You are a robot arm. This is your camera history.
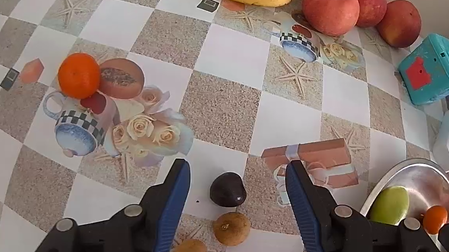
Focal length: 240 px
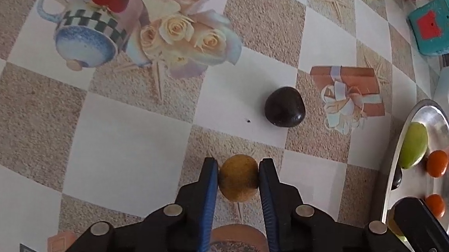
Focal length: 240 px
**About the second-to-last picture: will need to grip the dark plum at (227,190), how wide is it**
Something like 26 millimetres.

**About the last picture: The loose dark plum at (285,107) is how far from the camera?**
Somewhere near 147 millimetres.

